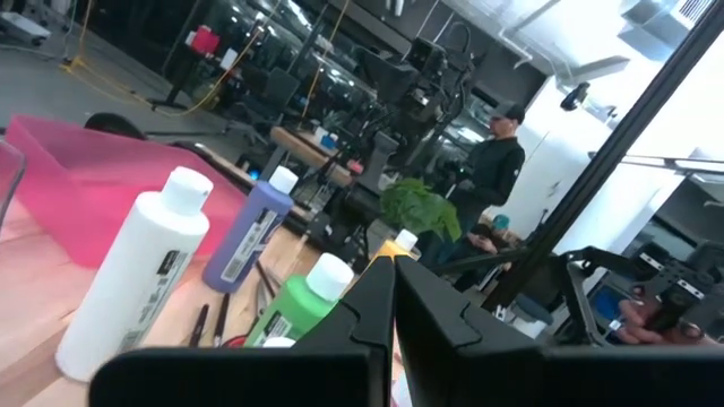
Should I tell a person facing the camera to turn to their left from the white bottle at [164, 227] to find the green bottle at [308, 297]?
Yes
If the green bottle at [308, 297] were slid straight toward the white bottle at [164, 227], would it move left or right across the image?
Left
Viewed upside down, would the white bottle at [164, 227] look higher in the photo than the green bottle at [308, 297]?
No
